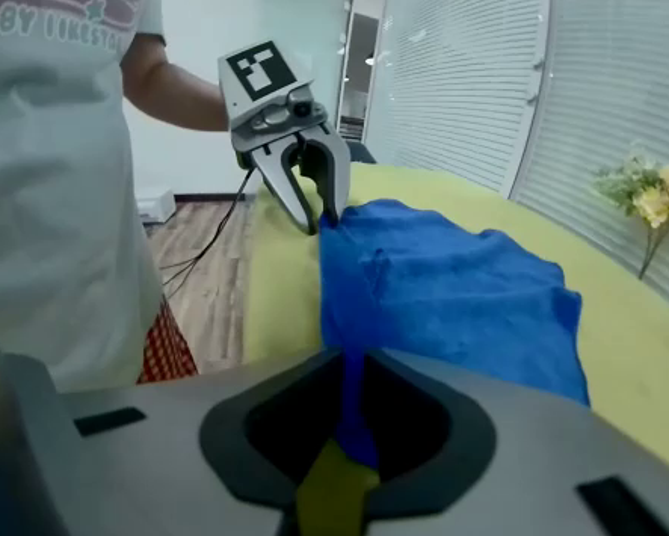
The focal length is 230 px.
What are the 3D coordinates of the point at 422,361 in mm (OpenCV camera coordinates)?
(35, 39, 87)

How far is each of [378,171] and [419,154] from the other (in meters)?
0.46

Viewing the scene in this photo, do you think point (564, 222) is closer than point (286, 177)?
No

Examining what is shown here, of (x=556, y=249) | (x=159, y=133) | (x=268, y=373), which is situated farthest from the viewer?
(x=159, y=133)

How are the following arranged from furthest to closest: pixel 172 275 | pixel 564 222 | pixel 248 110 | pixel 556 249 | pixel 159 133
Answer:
pixel 159 133, pixel 172 275, pixel 564 222, pixel 556 249, pixel 248 110

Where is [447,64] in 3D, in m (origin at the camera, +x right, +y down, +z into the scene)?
(0.408, -0.734, 0.572)

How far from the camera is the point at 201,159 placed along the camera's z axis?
1791 millimetres

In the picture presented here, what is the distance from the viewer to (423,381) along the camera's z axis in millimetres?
72

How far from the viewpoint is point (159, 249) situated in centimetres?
140.4

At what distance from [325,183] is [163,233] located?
1889 mm

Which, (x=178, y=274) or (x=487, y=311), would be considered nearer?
(x=487, y=311)

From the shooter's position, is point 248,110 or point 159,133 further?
point 159,133

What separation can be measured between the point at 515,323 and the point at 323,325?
135 millimetres

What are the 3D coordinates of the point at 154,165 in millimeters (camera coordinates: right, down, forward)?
(-1699, -896, 1700)

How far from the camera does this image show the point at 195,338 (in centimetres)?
93.7

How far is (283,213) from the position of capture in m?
0.26

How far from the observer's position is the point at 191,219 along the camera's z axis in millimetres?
1764

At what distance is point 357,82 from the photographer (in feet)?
5.59

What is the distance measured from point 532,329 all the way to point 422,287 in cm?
9.5

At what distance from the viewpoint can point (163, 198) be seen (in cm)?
163.4

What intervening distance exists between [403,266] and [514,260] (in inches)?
5.31

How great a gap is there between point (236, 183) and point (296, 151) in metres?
2.11

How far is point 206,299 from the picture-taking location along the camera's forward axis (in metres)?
1.13
